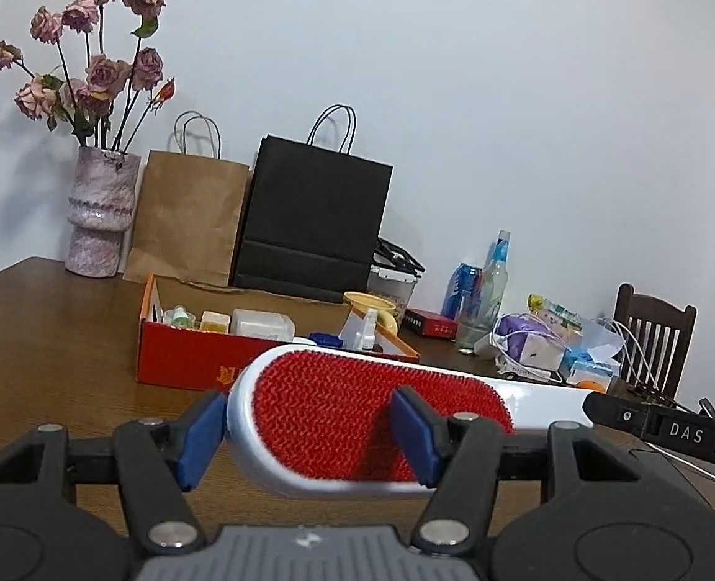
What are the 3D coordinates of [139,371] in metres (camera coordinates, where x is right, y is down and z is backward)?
(-0.225, 0.086, -0.440)

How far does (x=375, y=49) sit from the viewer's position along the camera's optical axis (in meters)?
0.928

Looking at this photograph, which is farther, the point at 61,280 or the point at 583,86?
the point at 583,86

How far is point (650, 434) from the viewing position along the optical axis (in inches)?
7.45

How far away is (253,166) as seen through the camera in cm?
91.0

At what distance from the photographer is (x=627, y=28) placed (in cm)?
110.9

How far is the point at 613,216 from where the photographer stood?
1206 millimetres

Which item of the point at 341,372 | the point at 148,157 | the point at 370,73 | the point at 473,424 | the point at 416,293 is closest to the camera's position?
the point at 473,424

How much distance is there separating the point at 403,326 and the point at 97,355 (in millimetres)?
691

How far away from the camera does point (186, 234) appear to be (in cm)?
84.1

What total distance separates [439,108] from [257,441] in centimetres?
100.8

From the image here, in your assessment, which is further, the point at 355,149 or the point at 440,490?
the point at 355,149

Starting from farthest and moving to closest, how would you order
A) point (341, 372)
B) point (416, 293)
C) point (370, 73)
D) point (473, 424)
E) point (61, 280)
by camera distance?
point (416, 293)
point (370, 73)
point (61, 280)
point (341, 372)
point (473, 424)

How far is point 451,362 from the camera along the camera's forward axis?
0.842 meters

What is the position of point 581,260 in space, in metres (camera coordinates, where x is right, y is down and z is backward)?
(0.634, -0.082, -1.201)

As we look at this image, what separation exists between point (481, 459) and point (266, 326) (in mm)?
593

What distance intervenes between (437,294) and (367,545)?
41.73 inches

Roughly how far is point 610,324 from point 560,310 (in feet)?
0.465

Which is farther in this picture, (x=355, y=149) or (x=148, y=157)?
(x=355, y=149)

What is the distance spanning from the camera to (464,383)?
0.176m

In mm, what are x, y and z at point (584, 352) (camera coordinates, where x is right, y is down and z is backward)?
(499, 135, -921)

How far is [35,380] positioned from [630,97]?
155.0 centimetres

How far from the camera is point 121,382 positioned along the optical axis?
0.432 m
